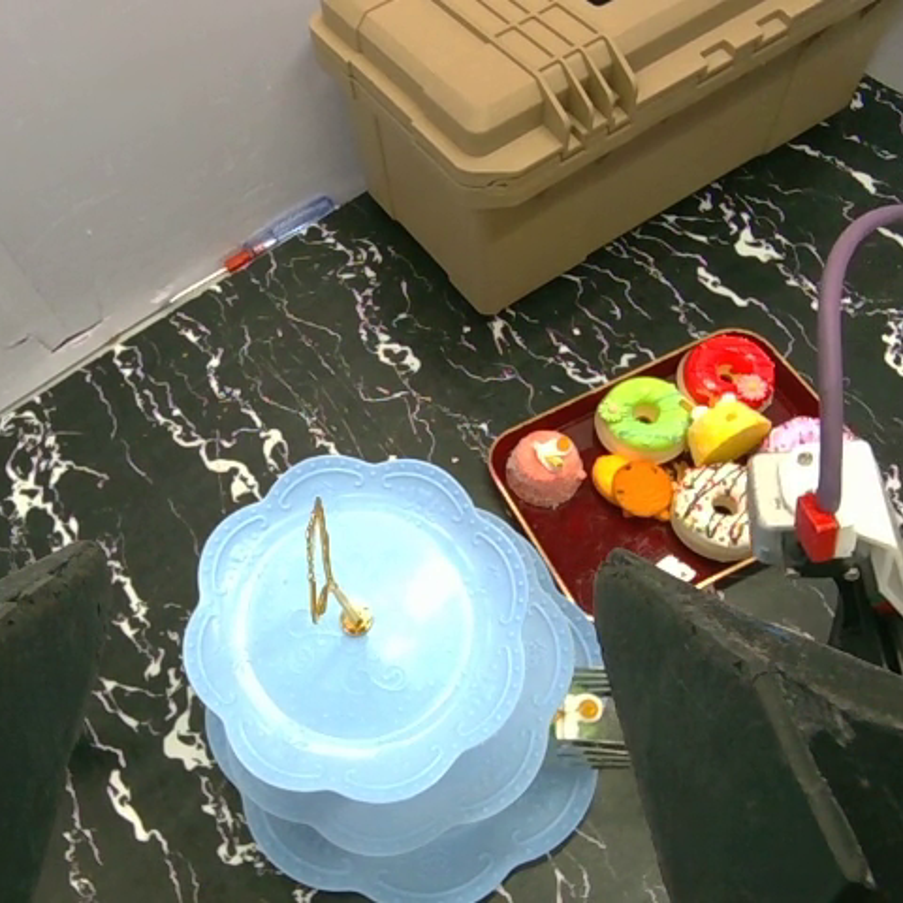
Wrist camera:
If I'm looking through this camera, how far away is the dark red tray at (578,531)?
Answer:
58.7 centimetres or so.
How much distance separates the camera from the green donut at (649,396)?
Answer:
About 60.0 centimetres from the camera.
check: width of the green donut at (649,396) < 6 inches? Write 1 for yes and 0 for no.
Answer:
1
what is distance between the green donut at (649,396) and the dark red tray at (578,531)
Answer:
The distance is about 11.5 centimetres.
